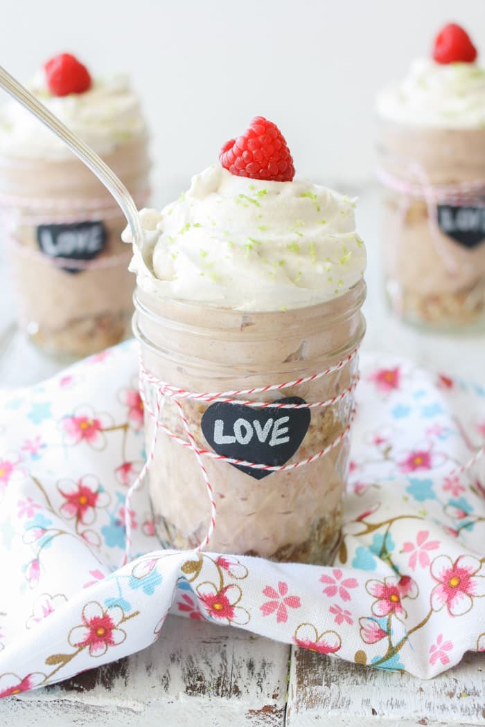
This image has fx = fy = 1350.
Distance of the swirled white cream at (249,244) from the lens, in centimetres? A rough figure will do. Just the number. 40
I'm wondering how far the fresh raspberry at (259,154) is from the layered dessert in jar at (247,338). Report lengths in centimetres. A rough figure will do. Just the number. 6
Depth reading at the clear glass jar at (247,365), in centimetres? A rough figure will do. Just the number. 41
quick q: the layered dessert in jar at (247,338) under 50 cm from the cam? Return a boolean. true
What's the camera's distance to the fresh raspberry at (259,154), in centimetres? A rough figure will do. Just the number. 42
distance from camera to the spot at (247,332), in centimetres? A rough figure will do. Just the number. 40
